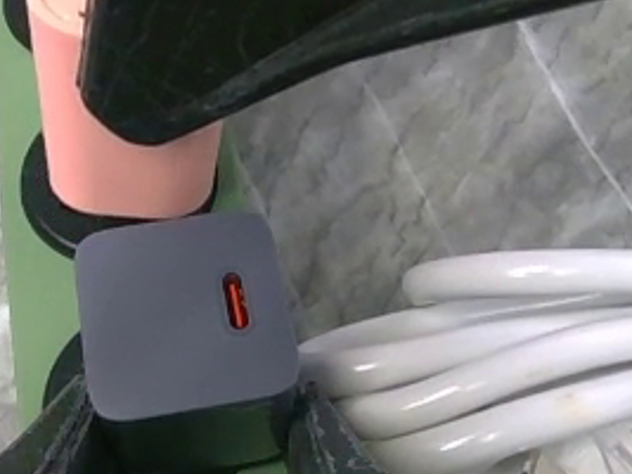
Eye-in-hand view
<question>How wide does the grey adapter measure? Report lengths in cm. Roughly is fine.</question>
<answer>About 3 cm</answer>
